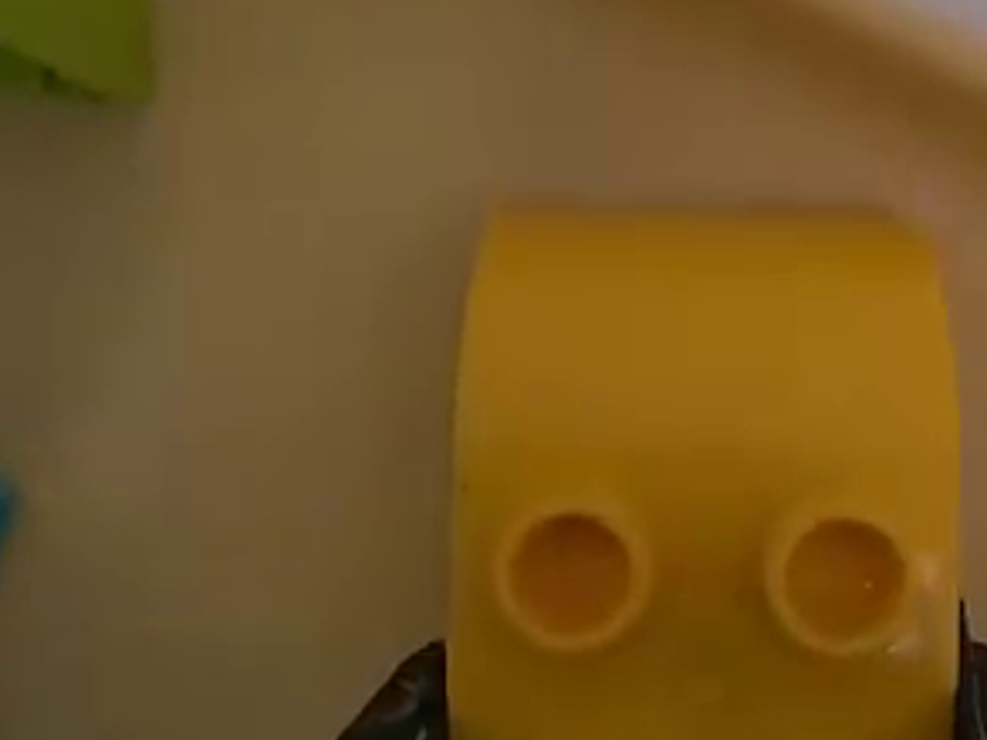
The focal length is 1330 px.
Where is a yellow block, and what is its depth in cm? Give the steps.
Pixel: (708, 407)
Edge pixels: (450, 630), (954, 634)
Size in the image = sqrt((954 - 450)^2 + (634 - 630)^2) = 504 px
True size: about 3.1 cm
Distance = focal length * true size / size in the image = 1330 * 3.1 / 504 = 8.2 cm
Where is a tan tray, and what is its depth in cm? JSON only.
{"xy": [180, 305], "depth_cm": 10.3}
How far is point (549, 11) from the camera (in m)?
0.104
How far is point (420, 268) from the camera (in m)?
0.103
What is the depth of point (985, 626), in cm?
10.1
